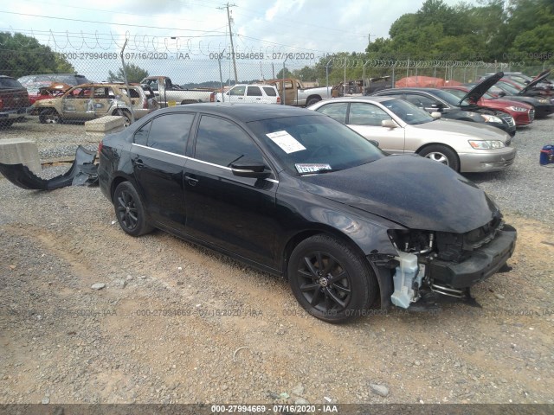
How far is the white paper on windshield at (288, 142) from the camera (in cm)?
346.5
